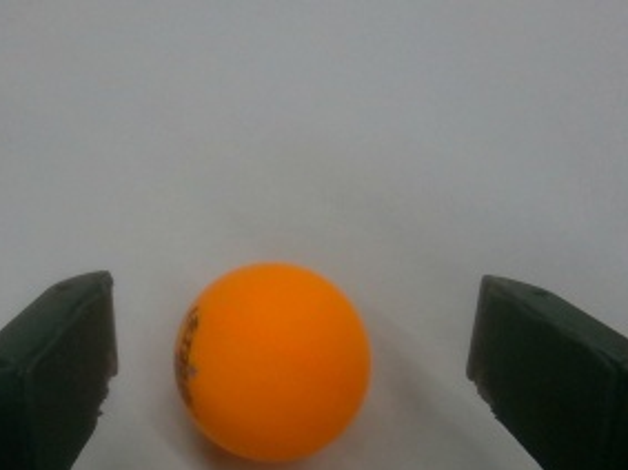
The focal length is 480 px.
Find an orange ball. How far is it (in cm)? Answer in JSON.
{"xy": [274, 360], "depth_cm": 8.6}
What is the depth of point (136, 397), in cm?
12.1
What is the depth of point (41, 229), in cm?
14.9
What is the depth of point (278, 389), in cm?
8.6
